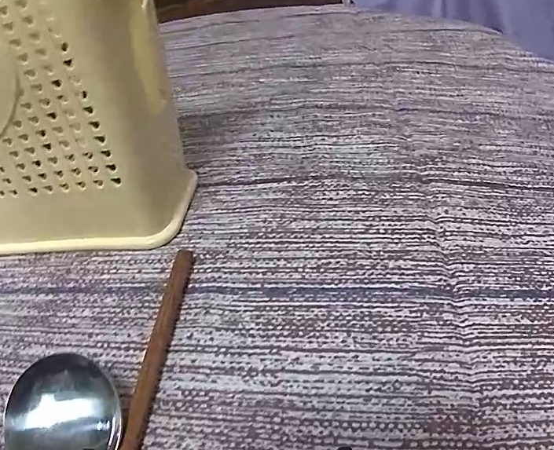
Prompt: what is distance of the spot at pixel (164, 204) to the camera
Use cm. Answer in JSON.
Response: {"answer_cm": 22.0}

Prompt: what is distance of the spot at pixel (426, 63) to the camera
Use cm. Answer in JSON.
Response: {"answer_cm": 36.4}

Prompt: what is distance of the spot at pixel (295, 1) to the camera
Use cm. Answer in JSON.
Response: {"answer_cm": 66.9}

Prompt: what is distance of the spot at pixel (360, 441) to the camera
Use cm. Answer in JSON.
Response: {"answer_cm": 13.9}

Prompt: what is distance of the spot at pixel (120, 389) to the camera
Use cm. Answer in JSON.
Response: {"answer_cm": 16.2}

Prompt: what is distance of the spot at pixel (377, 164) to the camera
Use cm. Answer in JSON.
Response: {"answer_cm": 25.7}

